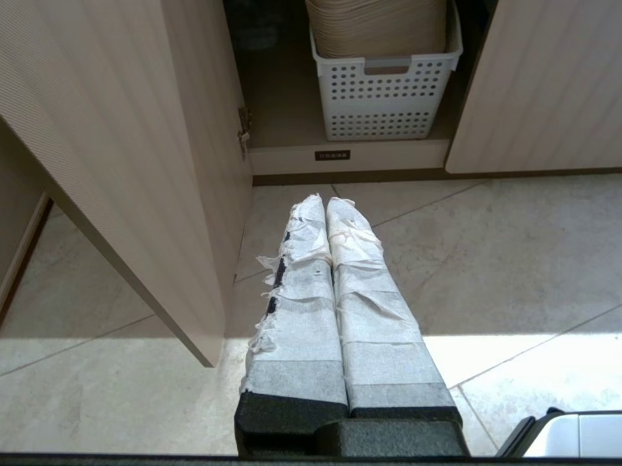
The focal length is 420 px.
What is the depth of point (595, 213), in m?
0.841
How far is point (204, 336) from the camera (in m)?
0.611
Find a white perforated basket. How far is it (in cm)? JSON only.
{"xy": [380, 105], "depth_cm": 82.1}
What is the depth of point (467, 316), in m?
0.750
